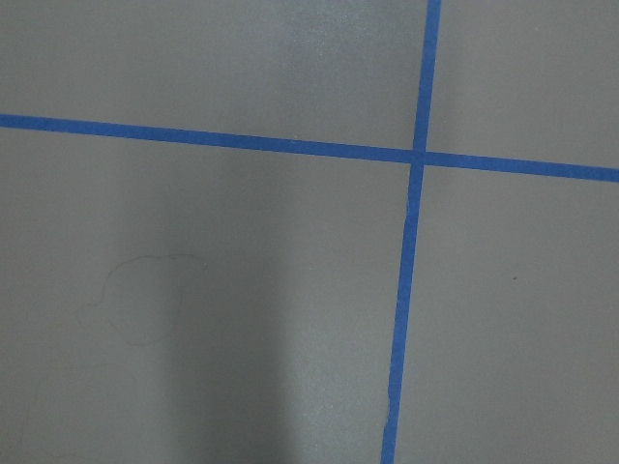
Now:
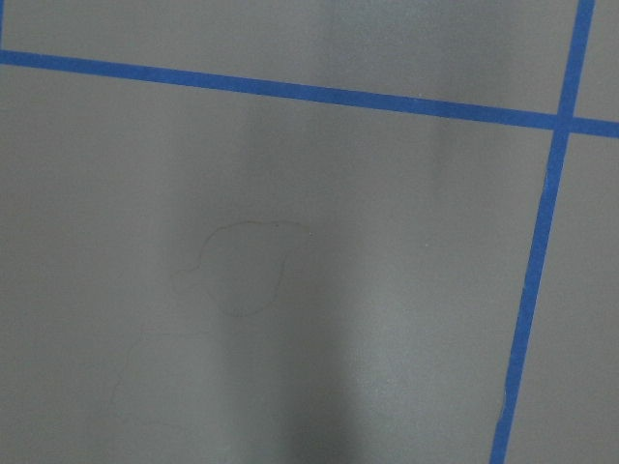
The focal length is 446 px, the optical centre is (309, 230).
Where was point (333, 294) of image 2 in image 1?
[229, 318]
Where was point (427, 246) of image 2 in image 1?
[310, 269]
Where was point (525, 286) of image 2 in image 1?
[398, 300]
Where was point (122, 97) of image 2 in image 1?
[24, 144]
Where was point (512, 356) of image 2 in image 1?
[392, 364]
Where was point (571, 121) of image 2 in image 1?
[424, 155]
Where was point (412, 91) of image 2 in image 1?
[288, 133]
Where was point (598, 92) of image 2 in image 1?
[444, 130]
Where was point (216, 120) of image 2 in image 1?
[113, 163]
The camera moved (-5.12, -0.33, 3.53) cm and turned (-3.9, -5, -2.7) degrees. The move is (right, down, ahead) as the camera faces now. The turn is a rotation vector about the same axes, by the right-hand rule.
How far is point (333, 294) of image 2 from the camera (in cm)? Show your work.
Match in image 1: (229, 318)
Lens distortion: small
With the camera's turn undone = (229, 318) rotated by (3.9, 5, 2.7) degrees = (266, 283)
Disparity in x = 266 − 333 = -67 px
Pixels from centre = 266 − 309 = -43 px
Depth = (focal length × move right − pixels from centre × move ahead) ÷ disparity = (446 × (-5.12) − (-43) × 3.53) ÷ (-67) = (-2283.52 − (-151.79)) ÷ (-67) = -2131.73 ÷ (-67) = 31.8 cm
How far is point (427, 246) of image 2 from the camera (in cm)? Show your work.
Match in image 1: (310, 269)
Lens distortion: small
With the camera's turn undone = (310, 269) rotated by (3.9, 5, 2.7) degrees = (348, 240)
Disparity in x = 348 − 427 = -79 px
Pixels from centre = 348 − 309 = 39 px
Depth = (focal length × move right − pixels from centre × move ahead) ÷ disparity = (446 × (-5.12) − 39 × 3.53) ÷ (-79) = (-2283.52 − 137.67) ÷ (-79) = -2421.19 ÷ (-79) = 30.6 cm
